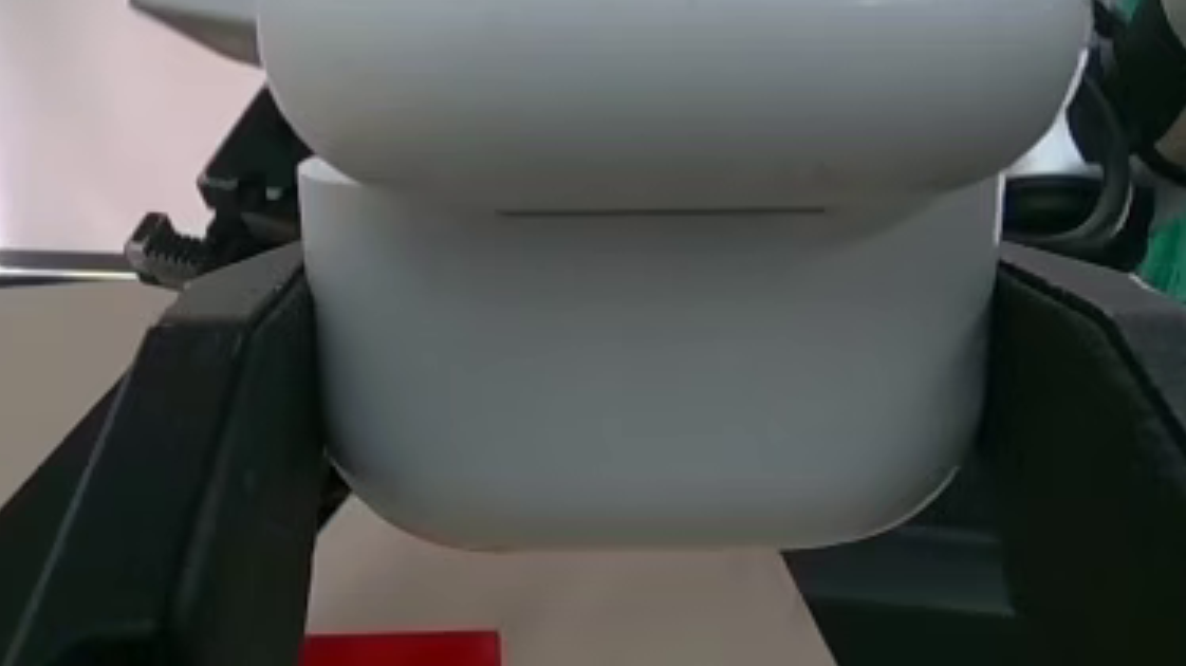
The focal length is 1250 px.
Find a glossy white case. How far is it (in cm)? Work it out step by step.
Position in the image: (664, 198)
Edges: (299, 206), (1000, 206)
Apparent size = 1000 - 299 = 701 px
Physical size ≈ 4.8 cm
Distance = focal length · physical size / apparent size = 1250 · 4.8 / 701 = 8.6 cm
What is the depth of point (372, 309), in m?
0.087
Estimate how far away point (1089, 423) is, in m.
0.075
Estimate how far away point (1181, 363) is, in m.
0.073
